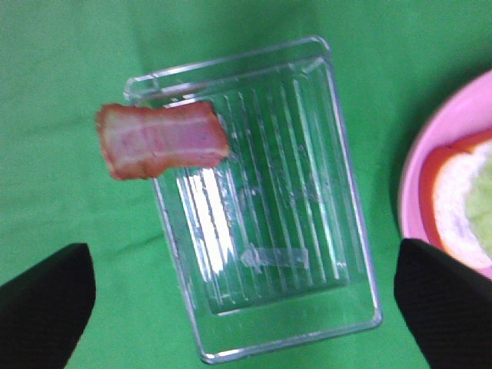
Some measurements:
Question: Suppose the picture were reflected as in a mirror. Where would the gripper sit relative to the bacon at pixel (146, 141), left or right?
Answer: Left

Question: Which way should the camera pan to push the bacon further from the centre of the view, left or right?
Answer: Right

